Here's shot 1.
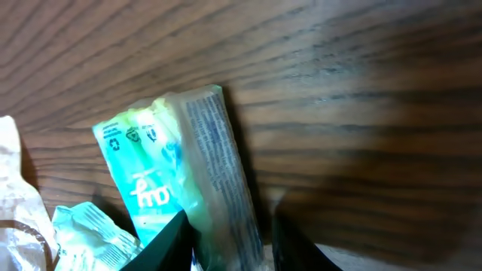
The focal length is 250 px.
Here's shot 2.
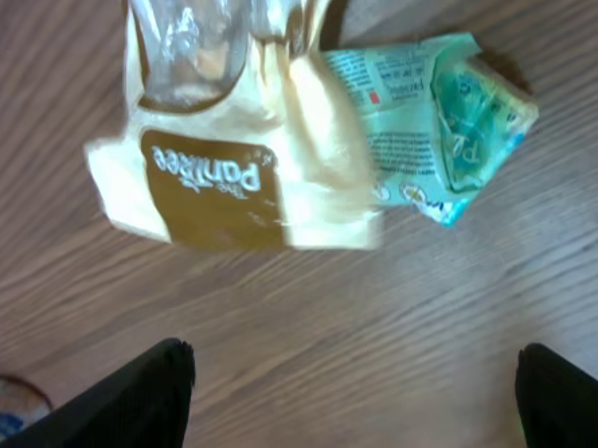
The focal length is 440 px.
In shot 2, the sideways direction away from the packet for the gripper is left.
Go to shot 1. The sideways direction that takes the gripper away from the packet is right.
